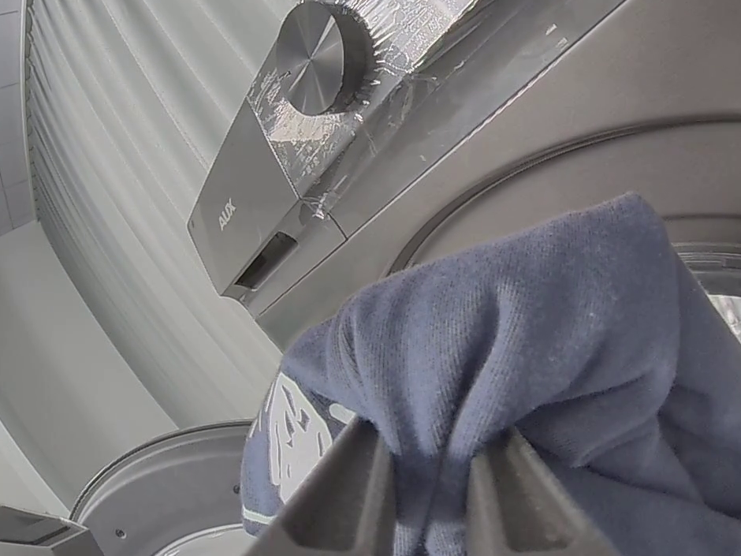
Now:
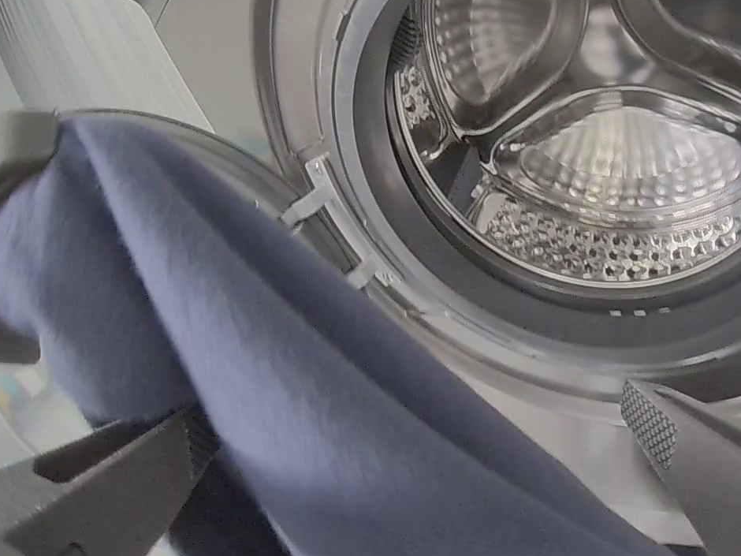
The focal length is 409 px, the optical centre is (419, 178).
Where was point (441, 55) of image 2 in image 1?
hidden
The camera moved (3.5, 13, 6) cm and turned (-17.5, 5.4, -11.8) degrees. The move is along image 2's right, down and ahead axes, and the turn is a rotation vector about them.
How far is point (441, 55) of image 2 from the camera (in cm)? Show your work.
Same point in image 1: hidden, so can't triangulate
Estimated depth ≈ 55.1 cm
